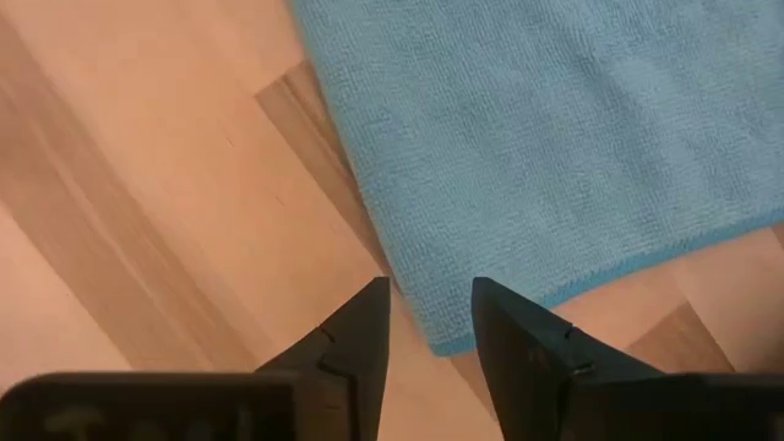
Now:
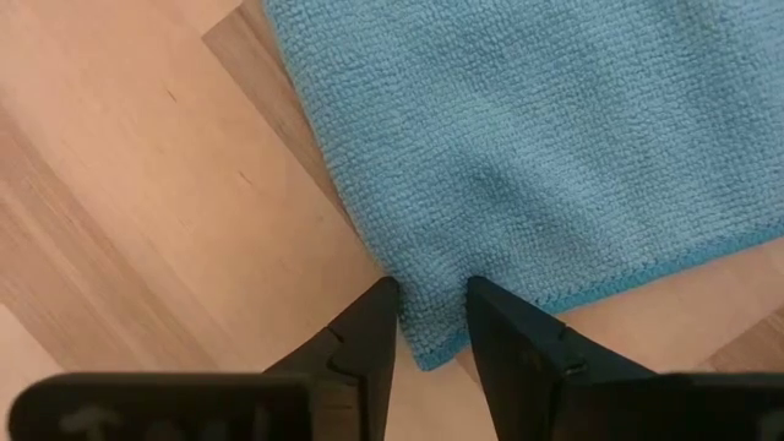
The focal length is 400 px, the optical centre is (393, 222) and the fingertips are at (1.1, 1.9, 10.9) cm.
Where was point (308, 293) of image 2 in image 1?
[326, 295]
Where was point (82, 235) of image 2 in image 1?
[146, 243]
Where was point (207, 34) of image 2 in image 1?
[259, 94]
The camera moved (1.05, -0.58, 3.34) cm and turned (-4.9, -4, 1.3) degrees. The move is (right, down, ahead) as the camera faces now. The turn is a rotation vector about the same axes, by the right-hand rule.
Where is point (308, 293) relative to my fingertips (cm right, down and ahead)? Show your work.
Match in image 1: (326, 295)
Lens distortion: small
With the camera's turn undone = (326, 295) rotated by (4.9, 4, -1.3) degrees = (356, 261)
Shift in x = 356 - 308 = 48 px
Pixels from centre = 356 - 393 = -37 px
Depth = (focal length × move right - pixels from centre × move ahead) / shift = (400 × 1.05 - (-37) × 3.34) / 48 = (420 - (-123.58)) / 48 = 543.58 / 48 = 11.3 cm
Right of the camera = (x - centre x) × depth / focal length = (308 - 393) × 11.3 / 400 = -2.4 cm
Down from the camera = (y - centre y) × depth / focal length = (293 - 222) × 11.3 / 400 = 2.0 cm
From the fingertips = (right, down, depth) - fingertips = (-2.4, 2.0, 11.3) - (1.1, 1.9, 10.9) = (-3.5, 0.1, 0.4) cm
Between the fingers? maybe
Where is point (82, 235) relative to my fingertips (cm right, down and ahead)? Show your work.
Match in image 1: (146, 243)
Lens distortion: small
With the camera's turn undone = (146, 243) rotated by (4.9, 4, -1.3) degrees = (183, 214)
Shift in x = 183 - 82 = 101 px
Pixels from centre = 183 - 393 = -210 px
Depth = (focal length × move right - pixels from centre × move ahead) / shift = (400 × 1.05 - (-210) × 3.34) / 101 = (420 - (-701.4)) / 101 = 1121.4 / 101 = 11.1 cm
Right of the camera = (x - centre x) × depth / focal length = (82 - 393) × 11.1 / 400 = -8.6 cm
Down from the camera = (y - centre y) × depth / focal length = (235 - 222) × 11.1 / 400 = 0.4 cm
From the fingertips = (right, down, depth) - fingertips = (-8.6, 0.4, 11.1) - (1.1, 1.9, 10.9) = (-9.7, -1.5, 0.2) cm
Between the fingers? no
